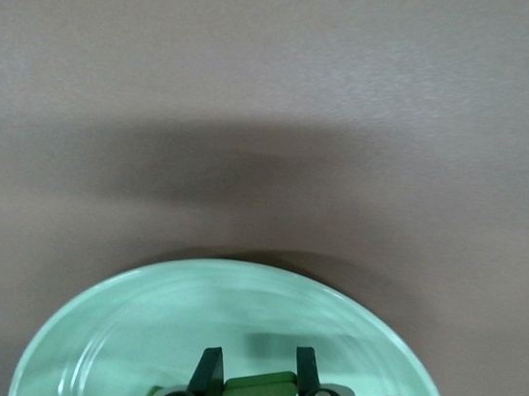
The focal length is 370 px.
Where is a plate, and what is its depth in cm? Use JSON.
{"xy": [134, 334], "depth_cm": 17.3}
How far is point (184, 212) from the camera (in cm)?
16.1
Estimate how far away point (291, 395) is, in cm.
14.7
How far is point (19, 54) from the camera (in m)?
0.147
